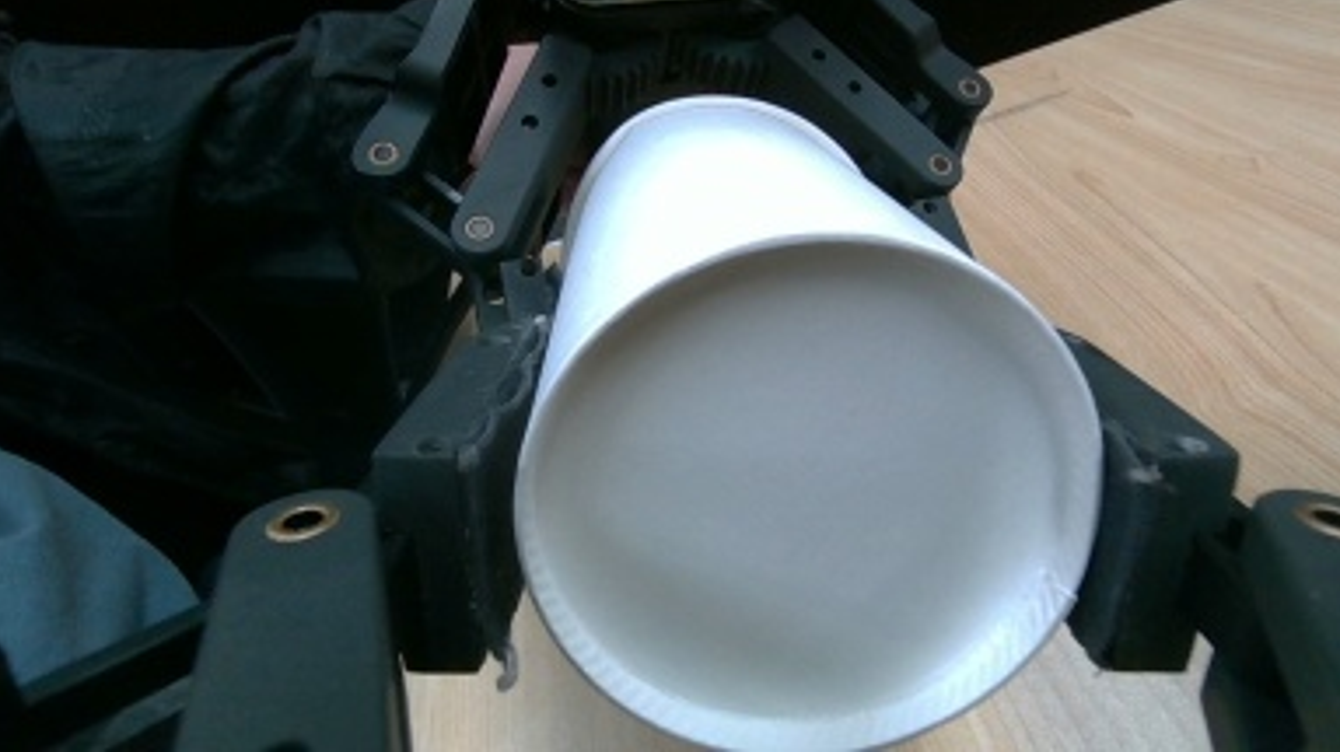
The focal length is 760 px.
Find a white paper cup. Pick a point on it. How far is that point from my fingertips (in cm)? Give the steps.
Where the fingertips would meet: pixel (764, 390), depth ~ 11.2 cm
White paper cup: pixel (806, 480), depth ~ 7.3 cm
Ahead = object depth - fingertip depth = 7.3 - 11.2 = -3.9 cm
Right of the fingertips ~ 0.1 cm
Down from the fingertips ~ 0.6 cm
Distance = sqrt(ahead**2 + right**2 + down**2) = sqrt((-3.9)**2 + 0.1**2 + 0.6**2) = 3.9 cm
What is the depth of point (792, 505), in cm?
7.4
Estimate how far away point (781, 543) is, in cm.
7.5
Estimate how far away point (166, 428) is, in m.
0.32
